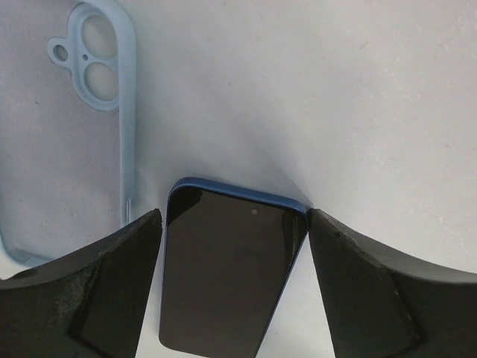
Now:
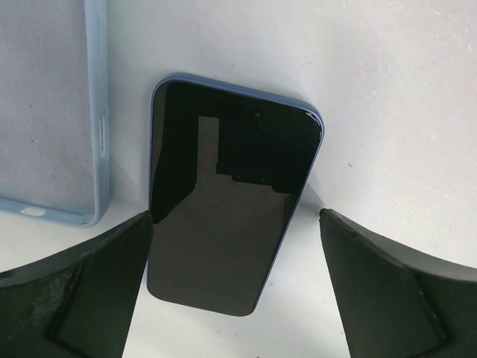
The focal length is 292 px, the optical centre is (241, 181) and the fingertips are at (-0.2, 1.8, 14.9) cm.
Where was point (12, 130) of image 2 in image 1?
[56, 207]
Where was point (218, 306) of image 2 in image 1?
[222, 354]
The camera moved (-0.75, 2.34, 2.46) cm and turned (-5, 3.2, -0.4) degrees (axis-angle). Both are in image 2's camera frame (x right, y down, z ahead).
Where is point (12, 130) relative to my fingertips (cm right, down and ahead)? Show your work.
Same point in image 1: (56, 207)
Lens distortion: small
Corrected for the turn = (56, 207) rotated by (5, -3.2, 0.4) degrees = (33, 181)
Disparity in y = 181 - 130 = 51 px
Pixels from centre = 181 - 181 = 0 px
Depth = (focal length × move down - pixels from centre × move ahead) / disparity = (292 × 2.34 - 0 × 2.46) / 51 = (683.28 - 0) / 51 = 683.28 / 51 = 13.4 cm
Right of the camera = (x - centre x) × depth / focal length = (12 - 241) × 13.4 / 292 = -10.5 cm
Down from the camera = (y - centre y) × depth / focal length = (130 - 181) × 13.4 / 292 = -2.3 cm
From the fingertips = (right, down, depth) - fingertips = (-10.5, -2.3, 13.4) - (-0.2, 1.8, 14.9) = (-10.3, -4.1, -1.5) cm
If I closed now, would that point be between the fingertips? no
